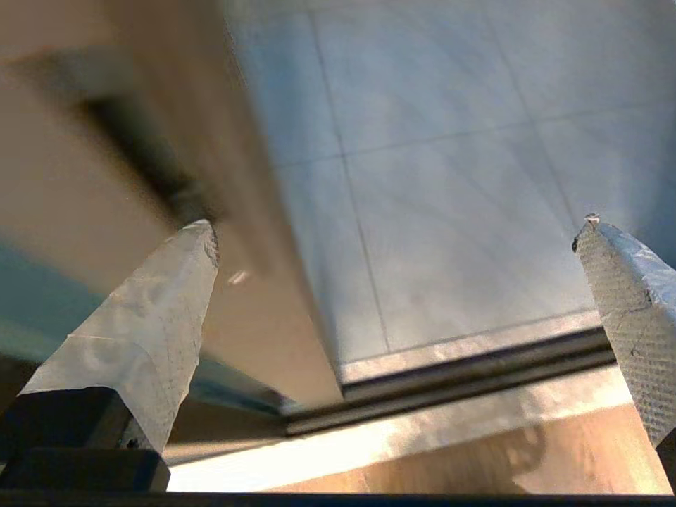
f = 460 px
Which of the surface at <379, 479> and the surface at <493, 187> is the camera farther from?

The surface at <493, 187>

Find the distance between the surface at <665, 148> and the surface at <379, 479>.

1.25 meters

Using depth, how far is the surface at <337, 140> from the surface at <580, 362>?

0.89 meters

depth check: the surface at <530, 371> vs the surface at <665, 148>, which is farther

The surface at <665, 148>

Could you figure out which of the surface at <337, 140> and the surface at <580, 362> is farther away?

The surface at <337, 140>

